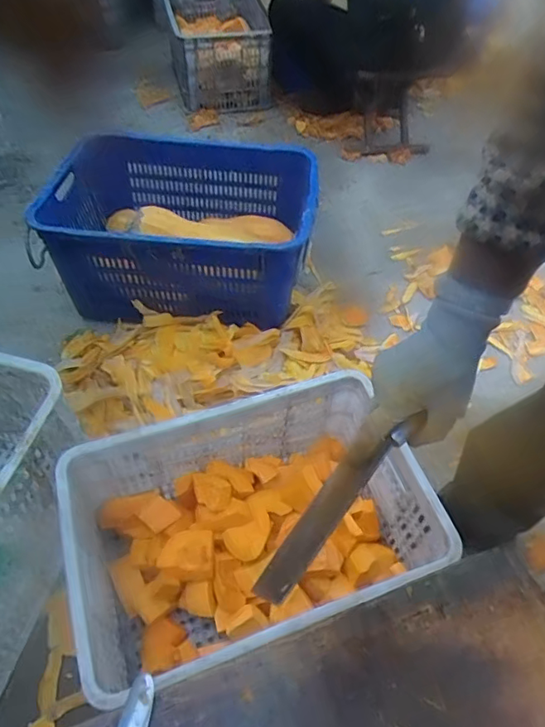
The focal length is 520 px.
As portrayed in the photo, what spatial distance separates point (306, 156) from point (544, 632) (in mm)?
979

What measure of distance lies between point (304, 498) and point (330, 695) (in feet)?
1.357

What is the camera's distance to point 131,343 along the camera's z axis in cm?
115.4

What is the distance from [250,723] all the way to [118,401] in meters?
0.697

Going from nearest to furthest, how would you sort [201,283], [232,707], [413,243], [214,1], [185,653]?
[232,707] → [185,653] → [201,283] → [214,1] → [413,243]

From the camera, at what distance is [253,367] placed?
111.7 centimetres

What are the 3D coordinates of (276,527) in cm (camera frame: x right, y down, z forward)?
(0.6, 27.3, 87.0)

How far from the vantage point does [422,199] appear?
57.08 inches

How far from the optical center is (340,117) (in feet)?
5.067

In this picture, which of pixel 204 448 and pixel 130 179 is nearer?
pixel 204 448

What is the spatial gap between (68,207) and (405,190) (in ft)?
2.937

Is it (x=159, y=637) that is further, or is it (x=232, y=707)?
(x=159, y=637)

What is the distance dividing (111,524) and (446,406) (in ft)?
2.148

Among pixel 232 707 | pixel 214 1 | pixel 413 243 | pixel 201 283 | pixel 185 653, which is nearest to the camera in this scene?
pixel 232 707

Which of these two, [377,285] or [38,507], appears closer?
[38,507]

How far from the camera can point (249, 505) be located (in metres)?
0.888

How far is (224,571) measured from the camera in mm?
833

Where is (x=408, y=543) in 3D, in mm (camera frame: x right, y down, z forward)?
(218, 288, 835)

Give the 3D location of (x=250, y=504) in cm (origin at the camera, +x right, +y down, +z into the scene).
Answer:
(-3.7, 24.0, 88.8)

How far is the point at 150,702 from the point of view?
473mm

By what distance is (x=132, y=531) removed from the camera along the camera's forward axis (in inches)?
35.42

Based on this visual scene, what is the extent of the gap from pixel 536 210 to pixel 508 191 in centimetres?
2.5

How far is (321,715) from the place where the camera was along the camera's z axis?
0.479 metres
